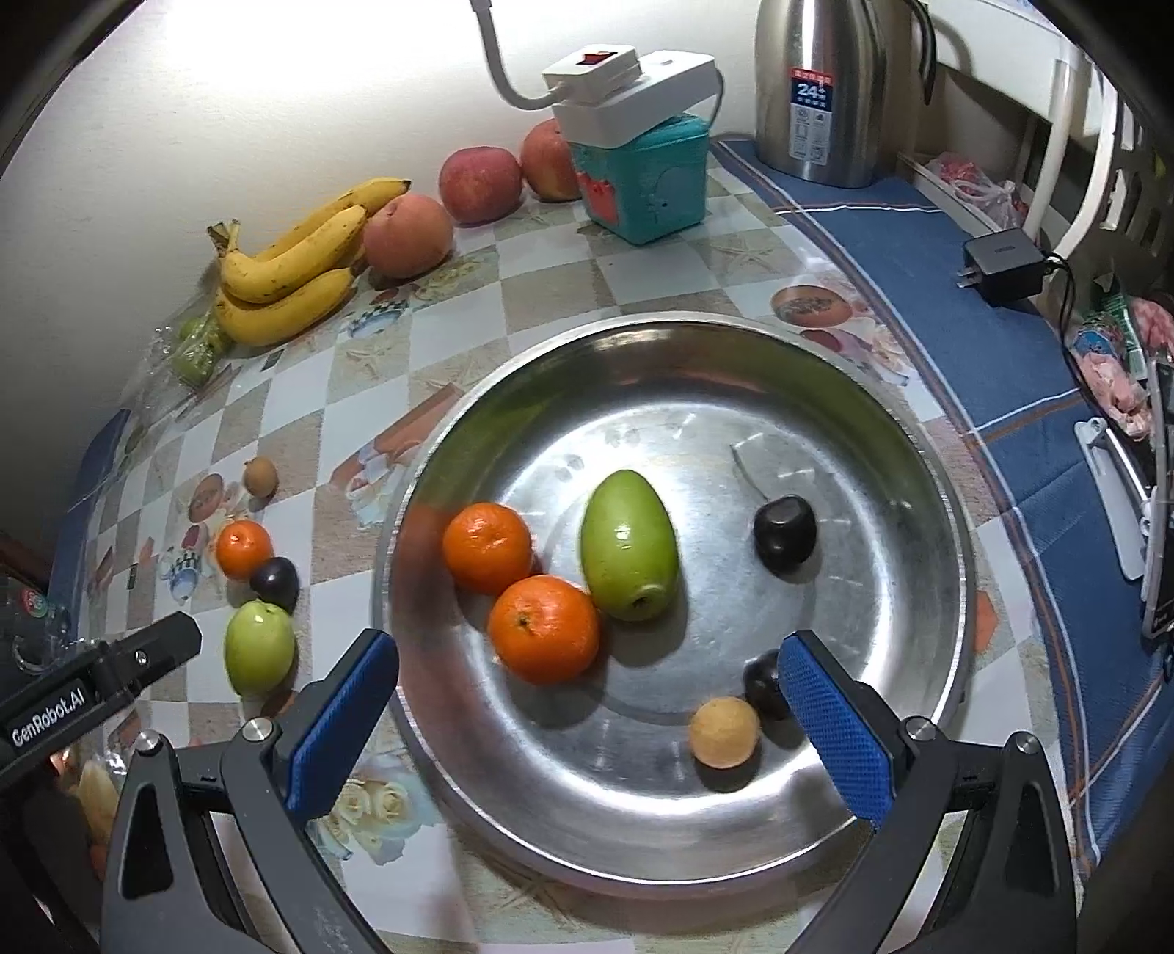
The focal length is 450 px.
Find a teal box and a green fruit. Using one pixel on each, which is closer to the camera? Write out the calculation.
Teal box: pixel (646, 183), depth ~ 22.8 cm
Green fruit: pixel (628, 545), depth ~ 15.1 cm
Compare the depths: 15.1 < 22.8
Closer: green fruit
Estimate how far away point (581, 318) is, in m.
0.245
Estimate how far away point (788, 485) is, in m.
0.184
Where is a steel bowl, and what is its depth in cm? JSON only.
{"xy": [734, 366], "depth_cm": 19.5}
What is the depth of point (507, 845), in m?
0.114
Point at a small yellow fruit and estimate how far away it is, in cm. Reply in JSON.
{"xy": [723, 732], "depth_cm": 13.0}
